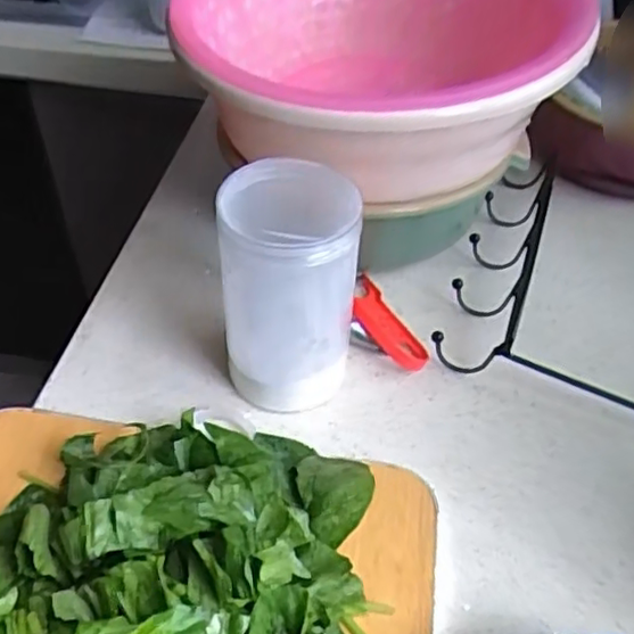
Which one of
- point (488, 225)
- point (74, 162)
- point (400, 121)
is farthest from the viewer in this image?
point (74, 162)

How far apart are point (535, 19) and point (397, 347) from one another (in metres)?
0.33

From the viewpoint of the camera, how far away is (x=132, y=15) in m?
0.93

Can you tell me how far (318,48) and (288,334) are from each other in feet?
1.06

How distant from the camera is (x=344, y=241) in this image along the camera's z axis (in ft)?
1.34

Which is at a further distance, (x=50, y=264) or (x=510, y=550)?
(x=50, y=264)

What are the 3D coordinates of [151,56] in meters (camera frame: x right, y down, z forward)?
(-0.197, -0.311, 0.864)

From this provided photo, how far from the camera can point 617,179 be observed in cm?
67.3

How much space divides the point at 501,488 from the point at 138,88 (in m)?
0.68

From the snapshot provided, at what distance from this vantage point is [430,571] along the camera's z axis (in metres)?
0.42

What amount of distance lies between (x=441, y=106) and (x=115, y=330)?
11.31 inches

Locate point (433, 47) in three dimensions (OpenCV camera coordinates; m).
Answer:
(0.105, -0.245, 0.672)

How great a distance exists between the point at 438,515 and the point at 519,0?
1.465 feet

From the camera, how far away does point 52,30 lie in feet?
3.06

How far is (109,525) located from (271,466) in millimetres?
104

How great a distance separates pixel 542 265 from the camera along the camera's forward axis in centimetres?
59.3

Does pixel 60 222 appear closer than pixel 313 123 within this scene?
No

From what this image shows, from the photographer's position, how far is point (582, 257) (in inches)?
24.71

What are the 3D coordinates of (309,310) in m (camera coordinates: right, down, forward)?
(-0.005, -0.004, 0.436)

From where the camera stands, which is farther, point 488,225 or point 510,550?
point 488,225

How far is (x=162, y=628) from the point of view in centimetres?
34.0

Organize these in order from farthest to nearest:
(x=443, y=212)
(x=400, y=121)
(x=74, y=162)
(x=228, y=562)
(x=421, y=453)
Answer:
1. (x=74, y=162)
2. (x=443, y=212)
3. (x=421, y=453)
4. (x=400, y=121)
5. (x=228, y=562)

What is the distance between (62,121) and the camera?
970 mm
